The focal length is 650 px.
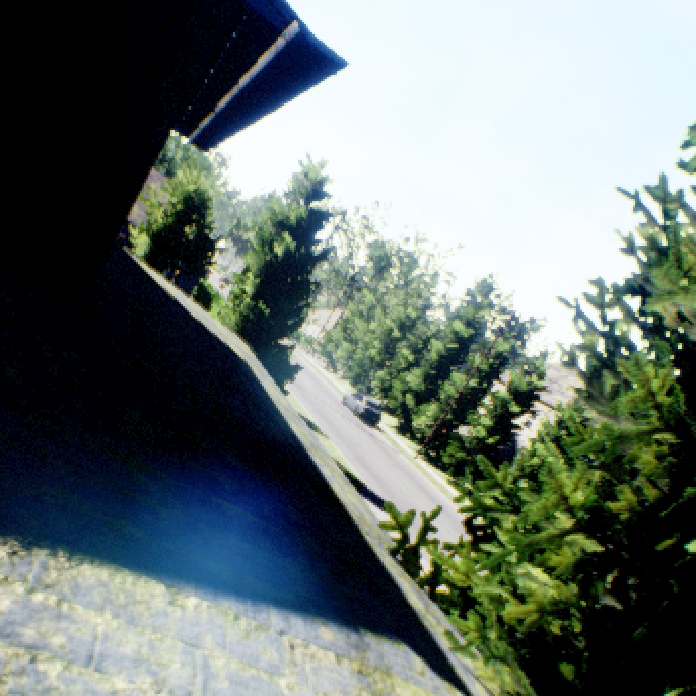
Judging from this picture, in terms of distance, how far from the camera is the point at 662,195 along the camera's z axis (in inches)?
271

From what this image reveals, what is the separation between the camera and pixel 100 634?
2.92m

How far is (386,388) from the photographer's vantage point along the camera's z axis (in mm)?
59543

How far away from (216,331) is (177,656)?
1352 cm

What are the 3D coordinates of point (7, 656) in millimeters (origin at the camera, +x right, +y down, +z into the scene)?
(-1479, 1335, 2495)

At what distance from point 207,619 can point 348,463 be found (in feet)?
85.8

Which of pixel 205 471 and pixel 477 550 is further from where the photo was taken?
pixel 477 550

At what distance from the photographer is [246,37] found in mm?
6602

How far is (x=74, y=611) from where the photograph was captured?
2.93 metres

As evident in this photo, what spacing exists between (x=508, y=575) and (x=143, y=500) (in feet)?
11.1

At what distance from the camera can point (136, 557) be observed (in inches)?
141

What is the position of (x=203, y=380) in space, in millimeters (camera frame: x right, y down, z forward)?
(-1802, 440, 7940)

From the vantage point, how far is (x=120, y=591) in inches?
128

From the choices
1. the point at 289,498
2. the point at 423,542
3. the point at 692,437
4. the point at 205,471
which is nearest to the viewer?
the point at 205,471

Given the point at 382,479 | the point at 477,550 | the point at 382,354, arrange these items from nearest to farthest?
the point at 477,550 < the point at 382,479 < the point at 382,354

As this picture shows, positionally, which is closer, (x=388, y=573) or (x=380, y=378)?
(x=388, y=573)

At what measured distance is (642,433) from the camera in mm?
5165

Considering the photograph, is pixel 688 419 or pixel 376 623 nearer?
pixel 376 623

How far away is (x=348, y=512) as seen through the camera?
7940 mm

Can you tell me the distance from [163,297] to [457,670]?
9.87 metres

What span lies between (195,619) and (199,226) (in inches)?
1237

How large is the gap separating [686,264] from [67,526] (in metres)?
5.71

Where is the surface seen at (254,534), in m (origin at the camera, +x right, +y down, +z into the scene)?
(-0.69, 1.39, 4.60)
